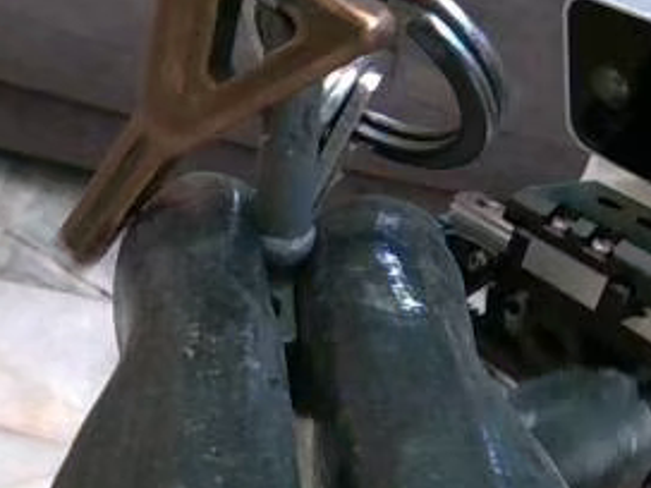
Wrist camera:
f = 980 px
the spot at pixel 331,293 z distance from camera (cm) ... 9
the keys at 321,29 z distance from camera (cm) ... 8
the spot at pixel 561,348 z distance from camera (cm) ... 21
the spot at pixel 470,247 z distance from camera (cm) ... 22
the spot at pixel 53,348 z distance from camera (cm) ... 127
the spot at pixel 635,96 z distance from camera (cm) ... 20
